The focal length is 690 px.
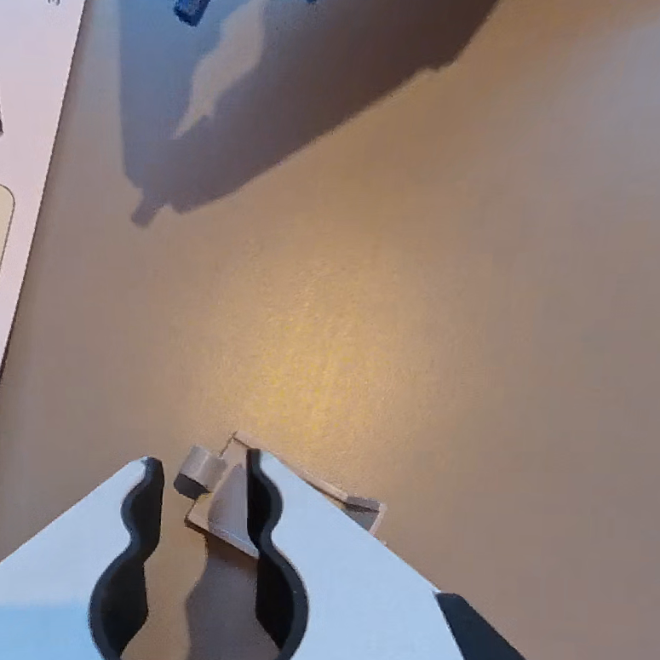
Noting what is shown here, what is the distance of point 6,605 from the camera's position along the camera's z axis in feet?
0.264

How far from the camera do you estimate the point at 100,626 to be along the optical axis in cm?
7.9

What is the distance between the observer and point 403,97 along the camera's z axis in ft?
0.648

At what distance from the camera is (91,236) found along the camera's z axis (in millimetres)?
169

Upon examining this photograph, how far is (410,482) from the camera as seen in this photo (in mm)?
168

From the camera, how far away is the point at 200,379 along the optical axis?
16.5cm

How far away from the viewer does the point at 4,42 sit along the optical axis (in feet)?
0.582
